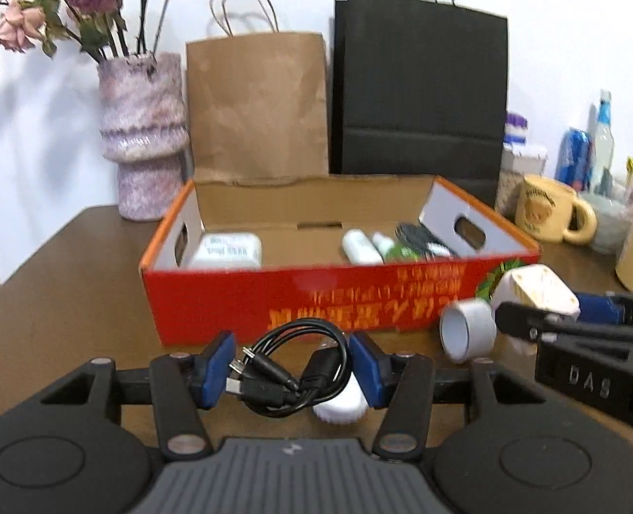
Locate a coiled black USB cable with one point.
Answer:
(286,372)

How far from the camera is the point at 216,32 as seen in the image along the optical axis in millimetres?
476

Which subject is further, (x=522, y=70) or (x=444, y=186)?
(x=522, y=70)

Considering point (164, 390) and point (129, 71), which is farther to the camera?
point (129, 71)

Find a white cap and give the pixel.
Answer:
[342,404]

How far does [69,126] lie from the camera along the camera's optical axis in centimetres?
50.8

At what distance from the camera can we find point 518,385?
0.082m

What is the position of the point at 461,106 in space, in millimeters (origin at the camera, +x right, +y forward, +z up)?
(212, 459, 215)

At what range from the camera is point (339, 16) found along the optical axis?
437 mm

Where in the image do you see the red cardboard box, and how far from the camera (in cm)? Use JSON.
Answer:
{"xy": [335, 302], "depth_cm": 26.3}

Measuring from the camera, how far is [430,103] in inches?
17.98

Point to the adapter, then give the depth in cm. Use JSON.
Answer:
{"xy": [535, 293], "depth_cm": 17.7}

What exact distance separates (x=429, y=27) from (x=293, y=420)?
49.5 centimetres

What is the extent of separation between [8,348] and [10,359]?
1.9 centimetres

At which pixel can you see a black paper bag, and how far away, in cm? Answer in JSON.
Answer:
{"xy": [419, 97], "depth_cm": 45.3}

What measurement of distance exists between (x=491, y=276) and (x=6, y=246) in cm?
90.1

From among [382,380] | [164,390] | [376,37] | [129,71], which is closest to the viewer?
[164,390]

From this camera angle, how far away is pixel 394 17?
403mm

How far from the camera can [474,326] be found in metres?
0.239

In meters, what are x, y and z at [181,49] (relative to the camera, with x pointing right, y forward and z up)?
(-0.212, 0.481, 0.333)

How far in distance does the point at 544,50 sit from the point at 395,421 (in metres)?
0.768

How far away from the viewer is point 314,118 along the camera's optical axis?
497 millimetres

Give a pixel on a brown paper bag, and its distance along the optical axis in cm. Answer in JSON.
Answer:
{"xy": [257, 106], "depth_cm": 48.1}
